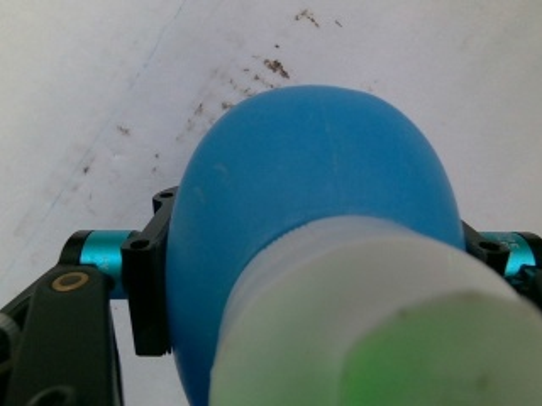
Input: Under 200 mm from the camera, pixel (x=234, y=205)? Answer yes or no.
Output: yes
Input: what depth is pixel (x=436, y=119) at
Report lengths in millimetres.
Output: 222 mm
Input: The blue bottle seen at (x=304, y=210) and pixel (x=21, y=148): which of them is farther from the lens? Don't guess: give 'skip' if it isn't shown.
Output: pixel (x=21, y=148)
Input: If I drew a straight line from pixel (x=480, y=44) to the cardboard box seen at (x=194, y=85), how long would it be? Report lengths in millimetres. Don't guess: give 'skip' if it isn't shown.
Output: skip
